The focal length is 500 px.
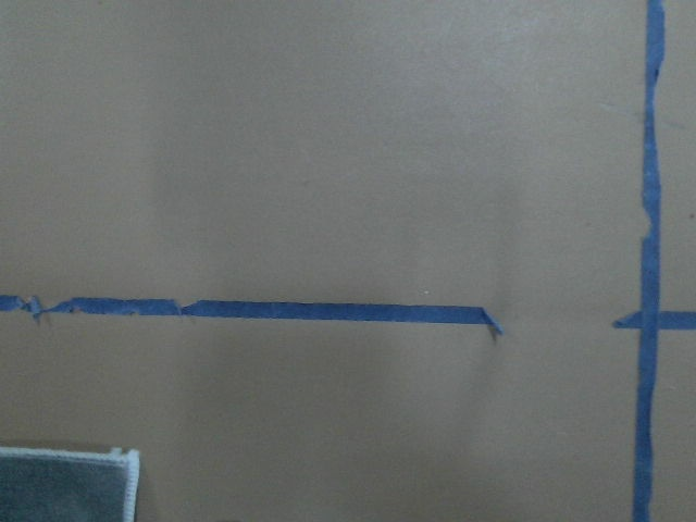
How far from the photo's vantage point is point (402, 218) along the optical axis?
29.3 centimetres

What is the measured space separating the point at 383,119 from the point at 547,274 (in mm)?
130

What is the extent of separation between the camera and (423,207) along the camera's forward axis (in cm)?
29.2

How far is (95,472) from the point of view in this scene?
0.306 meters

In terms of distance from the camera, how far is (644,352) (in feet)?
0.920

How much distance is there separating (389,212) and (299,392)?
4.67 inches

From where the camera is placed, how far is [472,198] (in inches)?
11.40

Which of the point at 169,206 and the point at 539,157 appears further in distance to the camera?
the point at 169,206

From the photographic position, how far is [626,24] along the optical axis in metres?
0.283

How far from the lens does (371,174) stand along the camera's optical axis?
0.968 feet

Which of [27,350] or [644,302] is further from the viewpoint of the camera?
[27,350]

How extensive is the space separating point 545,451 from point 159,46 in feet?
1.087

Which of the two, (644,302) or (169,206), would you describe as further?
(169,206)

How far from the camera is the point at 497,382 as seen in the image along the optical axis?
288 mm

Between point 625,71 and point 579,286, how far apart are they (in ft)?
0.407

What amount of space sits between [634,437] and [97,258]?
332 millimetres

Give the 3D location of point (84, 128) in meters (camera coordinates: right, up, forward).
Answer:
(-0.164, 0.081, 0.311)

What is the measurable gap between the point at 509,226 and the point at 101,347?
0.255 meters

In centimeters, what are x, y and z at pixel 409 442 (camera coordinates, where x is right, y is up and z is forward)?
(3.5, -10.6, 29.2)

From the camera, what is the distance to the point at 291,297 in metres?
0.299

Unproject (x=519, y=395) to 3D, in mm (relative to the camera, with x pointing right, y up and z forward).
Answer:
(97, -77, 286)
